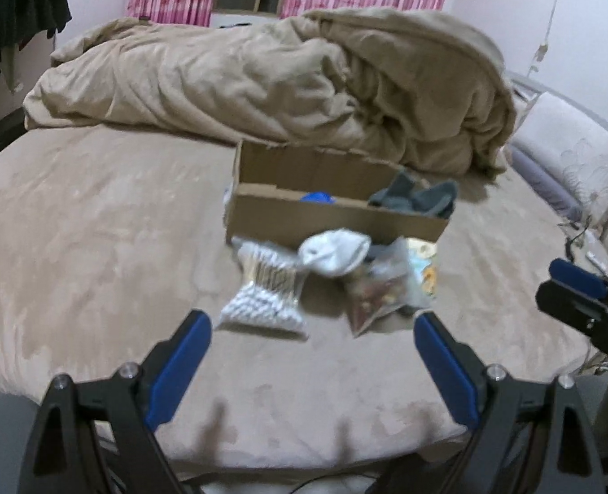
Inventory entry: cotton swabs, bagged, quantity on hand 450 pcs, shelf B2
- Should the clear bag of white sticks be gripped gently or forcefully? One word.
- Gently
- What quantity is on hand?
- 450 pcs
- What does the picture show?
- An open cardboard box sits on a beige bed with plastic bags and a white cloth item in front of it, a bunched-up blanket behind, and black and blue grippers in the foreground.
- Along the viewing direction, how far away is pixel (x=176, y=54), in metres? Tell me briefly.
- Roughly 0.399 metres from the viewpoint.
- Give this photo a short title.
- Open Box on a Bed
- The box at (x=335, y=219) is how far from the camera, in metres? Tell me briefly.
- Somewhere near 0.269 metres.
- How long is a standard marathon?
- A standard marathon is about 42.2 kilometres long.
